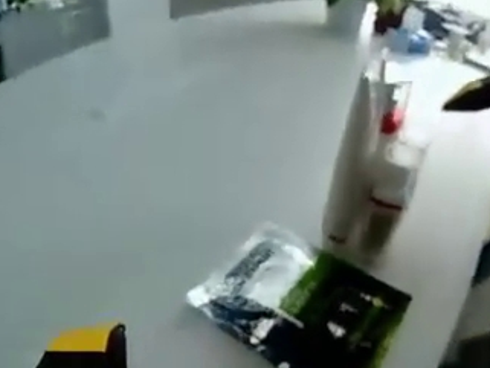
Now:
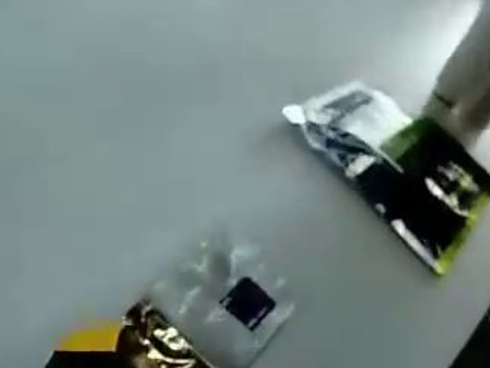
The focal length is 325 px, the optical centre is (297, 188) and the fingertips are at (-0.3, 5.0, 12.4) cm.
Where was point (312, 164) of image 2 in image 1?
[219, 338]
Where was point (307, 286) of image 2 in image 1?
out of view
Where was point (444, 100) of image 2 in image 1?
[334, 237]
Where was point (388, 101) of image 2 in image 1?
[289, 246]
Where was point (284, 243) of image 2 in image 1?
out of view
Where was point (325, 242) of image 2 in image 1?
out of view
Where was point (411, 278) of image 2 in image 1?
out of view
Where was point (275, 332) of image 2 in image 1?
out of view
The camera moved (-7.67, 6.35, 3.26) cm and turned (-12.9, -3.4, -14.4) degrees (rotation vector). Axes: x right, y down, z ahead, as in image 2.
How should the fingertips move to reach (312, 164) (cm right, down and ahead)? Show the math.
In image 1: (219, 338)
Lens distortion: too large to triangulate
Estimated depth: about 21.8 cm
Right of the camera = (x - centre x) * depth / focal length = (312 - 297) * 21.8 / 325 = 1.0 cm
Down from the camera = (y - centre y) * depth / focal length = (164 - 188) * 21.8 / 325 = -1.6 cm
From the fingertips = (right, down, depth) - fingertips = (1.0, -1.6, 21.8) - (-0.3, 5.0, 12.4) = (1.3, -6.6, 9.4) cm
Is that point where the fingertips would close? no
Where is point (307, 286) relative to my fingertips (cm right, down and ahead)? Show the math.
In image 1: out of view, so can't triangulate
Estimated depth: about 17.0 cm
Right of the camera: about 0.5 cm
Down from the camera: about 5.3 cm
From the fingertips = (right, down, depth) - fingertips = (0.5, 5.3, 17.0) - (-0.3, 5.0, 12.4) = (0.8, 0.3, 4.6) cm
Is that point where the fingertips would close? no
